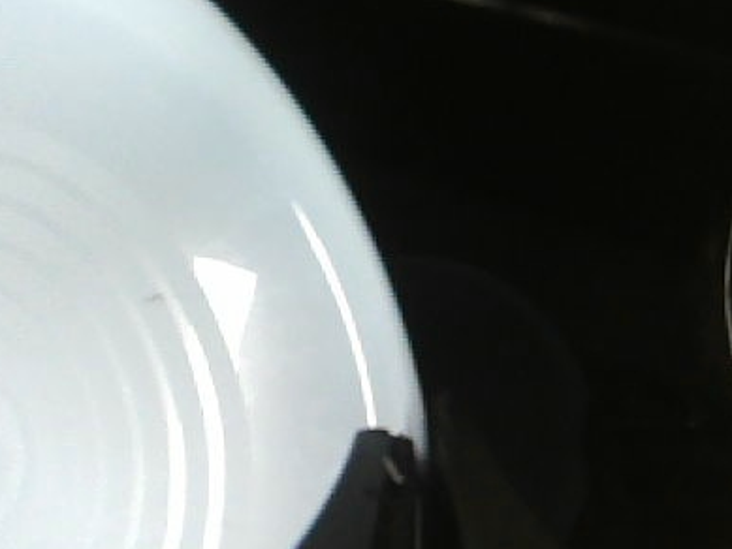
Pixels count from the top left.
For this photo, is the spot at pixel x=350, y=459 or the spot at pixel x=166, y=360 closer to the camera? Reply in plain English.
The spot at pixel x=350, y=459 is closest.
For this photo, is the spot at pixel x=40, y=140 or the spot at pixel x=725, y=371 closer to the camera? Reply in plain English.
The spot at pixel x=40, y=140 is closest.
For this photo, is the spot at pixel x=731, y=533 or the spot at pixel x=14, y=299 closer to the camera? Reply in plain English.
The spot at pixel x=14, y=299 is closest.
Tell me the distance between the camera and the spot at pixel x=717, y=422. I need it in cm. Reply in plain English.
26.8 centimetres, roughly.
